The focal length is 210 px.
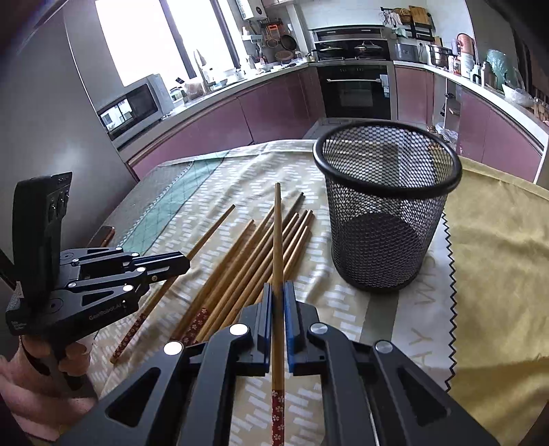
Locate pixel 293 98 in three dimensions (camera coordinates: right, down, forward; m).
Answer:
(0.153, -1.269, 1.620)

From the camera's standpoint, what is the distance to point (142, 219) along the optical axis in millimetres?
321

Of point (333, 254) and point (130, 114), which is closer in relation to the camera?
point (333, 254)

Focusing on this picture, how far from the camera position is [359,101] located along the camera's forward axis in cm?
180.8

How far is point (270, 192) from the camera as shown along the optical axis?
262 millimetres

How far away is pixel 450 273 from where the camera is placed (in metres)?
0.131

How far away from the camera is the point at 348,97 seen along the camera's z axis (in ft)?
6.017

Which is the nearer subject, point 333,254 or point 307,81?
point 333,254

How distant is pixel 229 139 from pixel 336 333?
113.2 centimetres

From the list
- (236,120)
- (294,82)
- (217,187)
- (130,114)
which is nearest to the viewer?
(217,187)

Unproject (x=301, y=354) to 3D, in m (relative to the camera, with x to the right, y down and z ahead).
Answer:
(0.009, 0.041, 0.066)

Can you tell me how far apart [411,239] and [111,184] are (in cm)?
69.9

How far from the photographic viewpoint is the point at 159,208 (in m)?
0.325

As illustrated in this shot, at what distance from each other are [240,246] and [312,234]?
0.074 meters

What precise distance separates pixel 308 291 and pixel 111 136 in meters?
0.997

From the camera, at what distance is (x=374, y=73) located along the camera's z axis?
146.1 cm

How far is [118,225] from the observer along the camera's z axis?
1.112 ft
